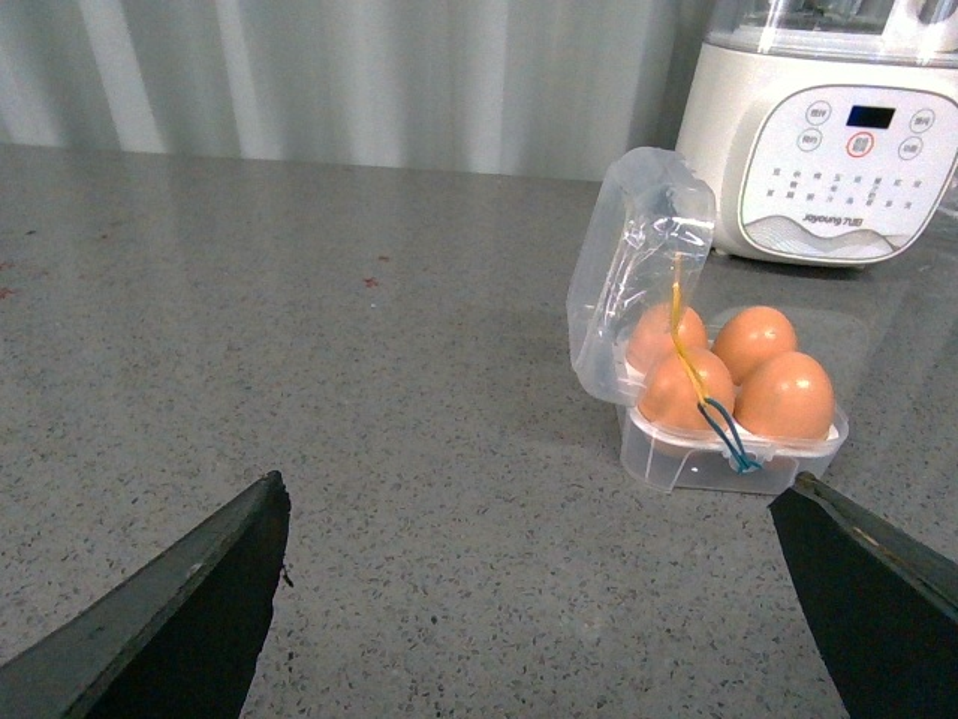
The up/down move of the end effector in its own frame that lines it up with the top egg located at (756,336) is 0.063 meters down.
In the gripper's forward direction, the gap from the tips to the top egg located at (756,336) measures 0.184 meters.
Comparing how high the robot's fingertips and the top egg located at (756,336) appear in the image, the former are lower.
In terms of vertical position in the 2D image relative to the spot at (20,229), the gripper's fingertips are further down.
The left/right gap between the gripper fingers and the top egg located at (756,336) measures 0.129 meters right.
